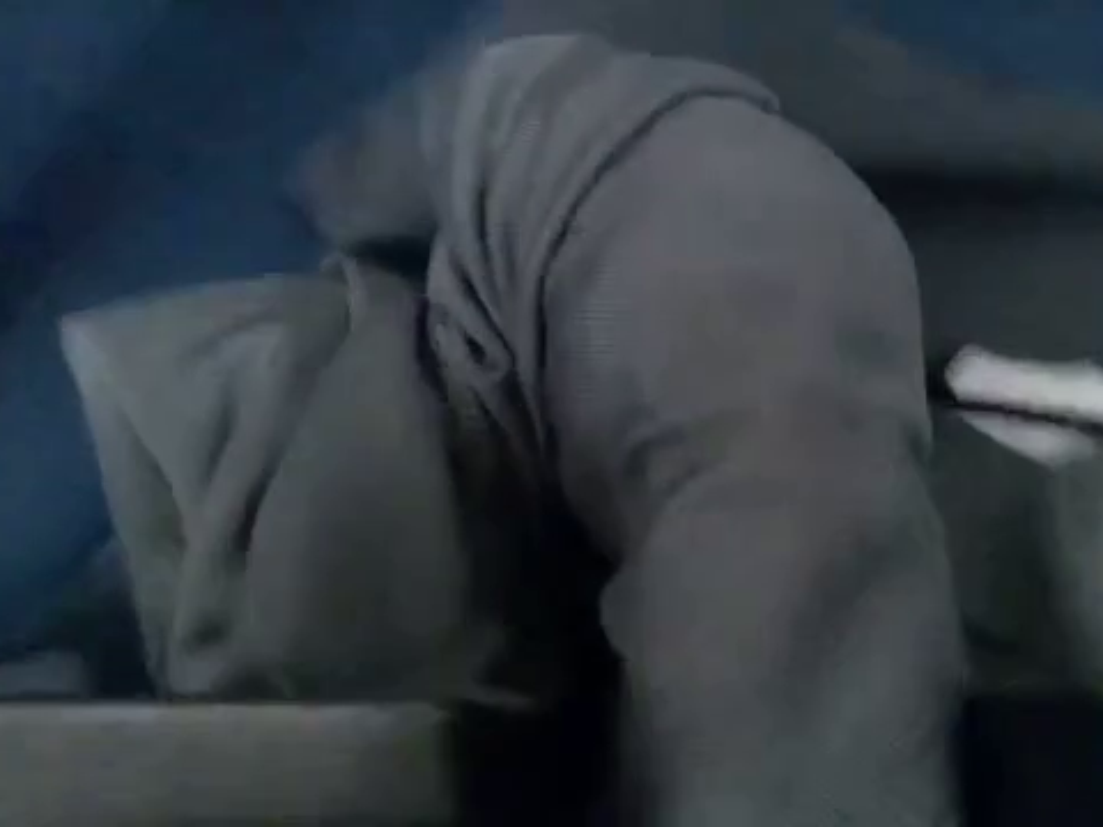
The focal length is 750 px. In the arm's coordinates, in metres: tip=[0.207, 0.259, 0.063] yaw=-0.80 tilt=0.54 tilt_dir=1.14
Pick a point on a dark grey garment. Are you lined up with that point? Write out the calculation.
Dark grey garment: pixel (729, 393)
Spot straight below the gripper: (688, 549)
Gap right in the image: about 0.009 m
Gap up in the image: about 0.016 m
Image right, in the arm's axes = (cos(yaw), sin(yaw)) = (cos(-0.80), sin(-0.80)) = (0.697, -0.717)
Image up, in the arm's axes = (-sin(yaw), cos(yaw)) = (0.717, 0.697)
Move = gap right * image right + gap up * image up = 0.009 * (0.697, -0.717) + 0.016 * (0.717, 0.697) = (0.018, 0.005) m
New position = tip + move = (0.207, 0.259) + (0.018, 0.005) = (0.225, 0.264) m
Length of the move = sqrt(0.018^2 + 0.005^2) = 0.019 m
Lined up (within 0.02 m)? 0.019 < 0.02, so yes
